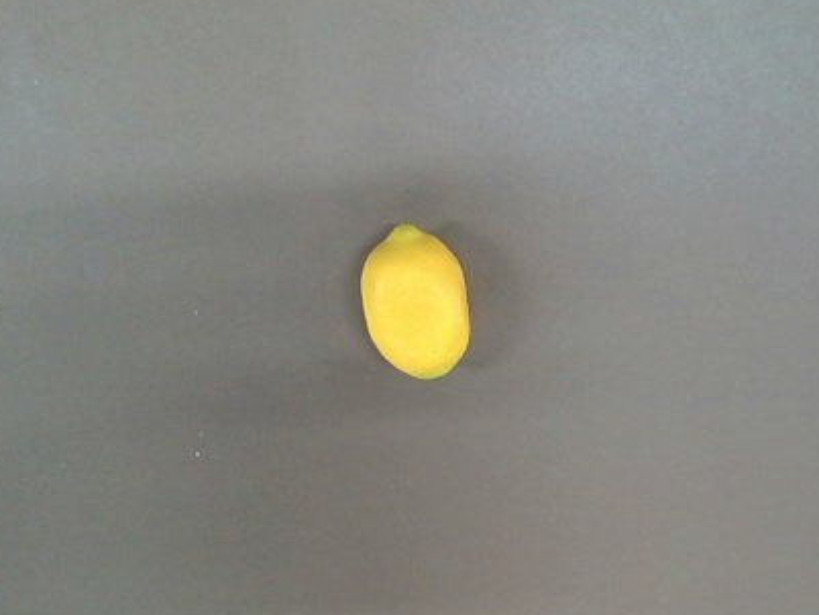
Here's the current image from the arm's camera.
how wide the lemon is, in centimetres? Tell me briefly.

Roughly 6.0cm.

What's the range from the camera to the lemon, in centimetres? Tell me briefly.

Approximately 44.5cm.

How much does the lemon measure along its longest side, in centimetres? Tell me briefly.

9.0cm.

